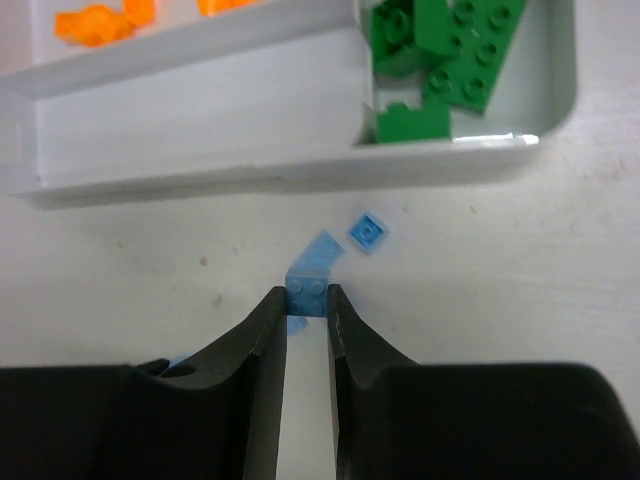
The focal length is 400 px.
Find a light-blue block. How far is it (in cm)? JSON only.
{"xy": [370, 230], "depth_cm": 20.4}
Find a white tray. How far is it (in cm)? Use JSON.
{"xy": [254, 92], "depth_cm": 22.9}
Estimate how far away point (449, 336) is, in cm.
20.0
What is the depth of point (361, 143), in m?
0.174
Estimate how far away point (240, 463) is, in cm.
6.8
